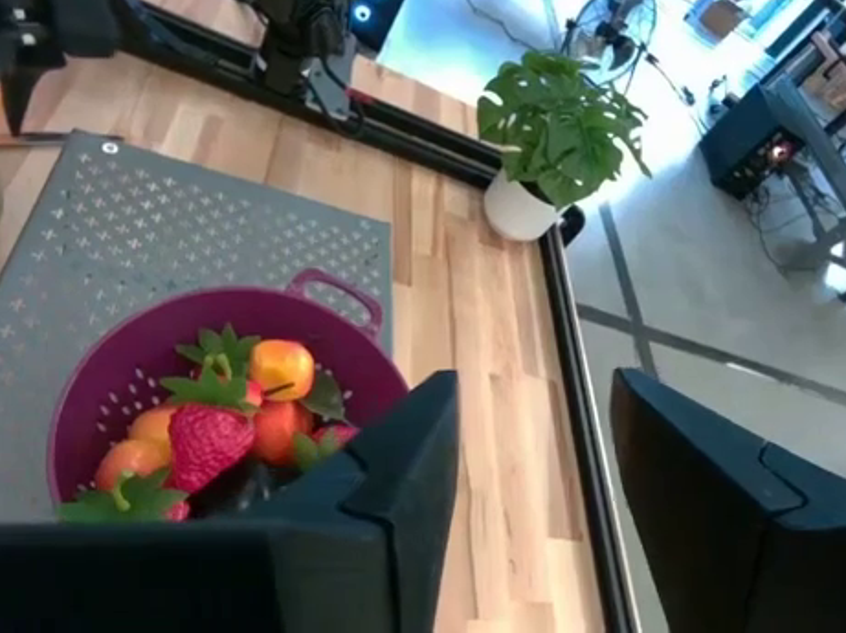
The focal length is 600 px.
Is the purple colander at a distance of less than 10 cm from the tips of the gripper fingers? no
